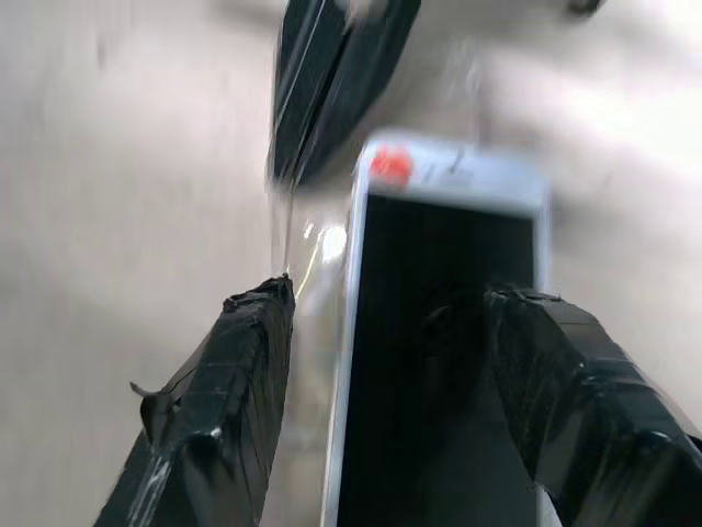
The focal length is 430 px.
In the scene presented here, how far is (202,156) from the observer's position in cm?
12.7

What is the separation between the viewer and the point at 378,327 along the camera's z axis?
0.10 metres

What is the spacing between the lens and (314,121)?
0.12m

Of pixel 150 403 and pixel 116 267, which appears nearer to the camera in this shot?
pixel 150 403

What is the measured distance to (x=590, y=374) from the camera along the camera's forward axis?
0.198 feet

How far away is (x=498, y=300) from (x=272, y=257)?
6.2 cm

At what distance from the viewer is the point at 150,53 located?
136 millimetres

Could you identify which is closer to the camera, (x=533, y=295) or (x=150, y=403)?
(x=150, y=403)

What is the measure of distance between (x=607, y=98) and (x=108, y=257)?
188 mm

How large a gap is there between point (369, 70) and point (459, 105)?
0.05m

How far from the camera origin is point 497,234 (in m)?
0.12

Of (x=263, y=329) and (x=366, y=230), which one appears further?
(x=366, y=230)

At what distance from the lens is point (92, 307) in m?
0.11

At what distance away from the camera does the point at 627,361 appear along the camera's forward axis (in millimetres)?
62

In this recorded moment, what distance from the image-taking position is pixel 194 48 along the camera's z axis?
0.451 feet

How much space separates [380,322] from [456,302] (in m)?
0.02

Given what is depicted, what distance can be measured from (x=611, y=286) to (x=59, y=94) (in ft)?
0.60

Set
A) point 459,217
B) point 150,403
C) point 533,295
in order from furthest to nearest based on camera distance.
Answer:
point 459,217 → point 533,295 → point 150,403

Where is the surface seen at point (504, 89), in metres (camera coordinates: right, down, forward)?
(0.058, -0.063, 0.158)

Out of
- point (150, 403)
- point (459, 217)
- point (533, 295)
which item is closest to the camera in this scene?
point (150, 403)

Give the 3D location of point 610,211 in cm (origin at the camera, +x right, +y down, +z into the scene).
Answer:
(9.5, -1.8, 15.3)

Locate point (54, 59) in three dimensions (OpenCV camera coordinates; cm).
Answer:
(-8.8, -6.2, 13.0)

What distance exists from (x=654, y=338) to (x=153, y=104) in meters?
0.18
